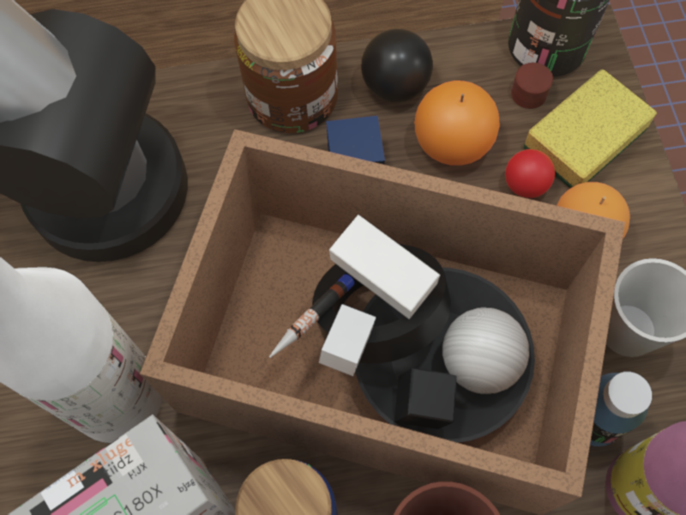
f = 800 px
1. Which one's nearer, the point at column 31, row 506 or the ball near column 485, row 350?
The point at column 31, row 506
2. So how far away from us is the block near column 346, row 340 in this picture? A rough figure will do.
572 mm
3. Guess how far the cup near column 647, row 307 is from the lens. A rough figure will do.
673 mm
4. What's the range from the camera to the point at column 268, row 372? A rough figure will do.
665 mm
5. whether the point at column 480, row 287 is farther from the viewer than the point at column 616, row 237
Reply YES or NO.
YES
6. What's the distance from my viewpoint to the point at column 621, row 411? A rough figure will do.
563 mm
